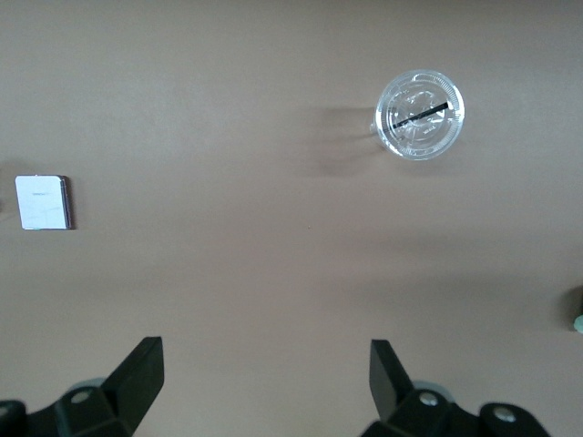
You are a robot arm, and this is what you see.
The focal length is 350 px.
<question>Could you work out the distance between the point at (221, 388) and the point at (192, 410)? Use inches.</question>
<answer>Somewhere around 2.8 inches.</answer>
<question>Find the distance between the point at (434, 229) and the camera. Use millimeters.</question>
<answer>Looks like 556 millimeters.</answer>
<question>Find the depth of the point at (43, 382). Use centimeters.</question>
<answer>62.0 centimeters, roughly.</answer>
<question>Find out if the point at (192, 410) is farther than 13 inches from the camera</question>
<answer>Yes</answer>
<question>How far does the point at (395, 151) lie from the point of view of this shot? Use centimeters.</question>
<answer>40.3 centimeters, roughly.</answer>
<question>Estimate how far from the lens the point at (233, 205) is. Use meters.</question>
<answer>The depth is 0.557 meters.</answer>
